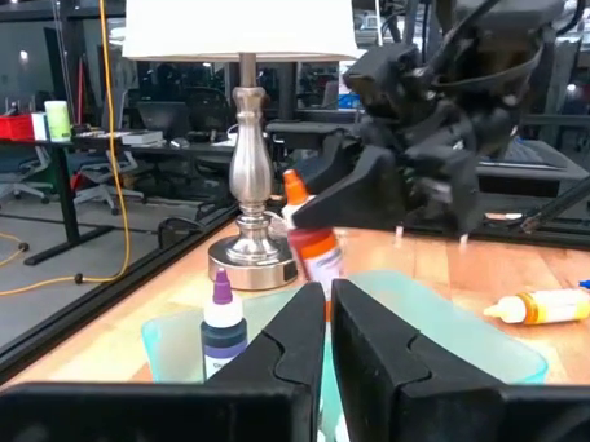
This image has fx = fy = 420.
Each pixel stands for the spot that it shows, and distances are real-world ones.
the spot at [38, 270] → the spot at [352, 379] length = 247 cm
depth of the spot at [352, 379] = 8 cm
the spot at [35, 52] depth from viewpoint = 318 cm
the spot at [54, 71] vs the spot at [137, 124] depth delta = 75 cm
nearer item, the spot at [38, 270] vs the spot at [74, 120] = the spot at [38, 270]
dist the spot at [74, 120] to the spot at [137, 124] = 48 cm
